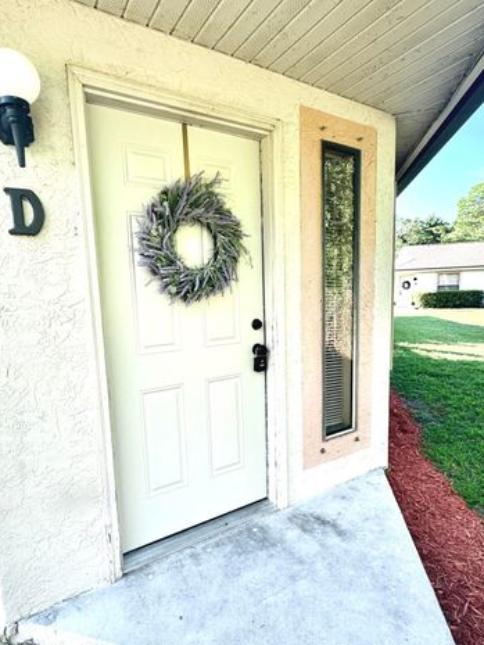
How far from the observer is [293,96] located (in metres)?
2.17

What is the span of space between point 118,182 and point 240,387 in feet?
4.14

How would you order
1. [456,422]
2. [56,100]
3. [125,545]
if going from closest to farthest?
[56,100] → [125,545] → [456,422]

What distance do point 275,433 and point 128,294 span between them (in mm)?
1193

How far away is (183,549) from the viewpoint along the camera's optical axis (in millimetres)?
1816

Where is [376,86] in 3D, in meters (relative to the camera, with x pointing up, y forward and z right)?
(1.40, 2.33, 0.79)

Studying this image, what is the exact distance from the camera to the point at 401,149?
3.76m

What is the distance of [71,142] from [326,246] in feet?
5.07

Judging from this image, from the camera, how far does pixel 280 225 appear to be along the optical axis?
2130mm

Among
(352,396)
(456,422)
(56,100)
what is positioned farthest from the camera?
(456,422)

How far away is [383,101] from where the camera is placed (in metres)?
2.54

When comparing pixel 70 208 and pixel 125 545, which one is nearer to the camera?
pixel 70 208

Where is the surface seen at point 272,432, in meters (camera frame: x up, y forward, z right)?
(-0.68, 2.21, 0.18)

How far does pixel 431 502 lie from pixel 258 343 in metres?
1.65

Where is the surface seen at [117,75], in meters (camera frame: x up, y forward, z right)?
(1.04, 1.59, -0.54)

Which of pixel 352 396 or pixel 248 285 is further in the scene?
pixel 352 396

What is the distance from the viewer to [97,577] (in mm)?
1566

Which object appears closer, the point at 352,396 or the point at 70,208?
the point at 70,208

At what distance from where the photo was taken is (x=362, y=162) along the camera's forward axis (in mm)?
2543

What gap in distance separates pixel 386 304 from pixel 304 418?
107 centimetres

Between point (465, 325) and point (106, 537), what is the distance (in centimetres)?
1448

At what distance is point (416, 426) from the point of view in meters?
3.89

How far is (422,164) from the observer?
4168 millimetres
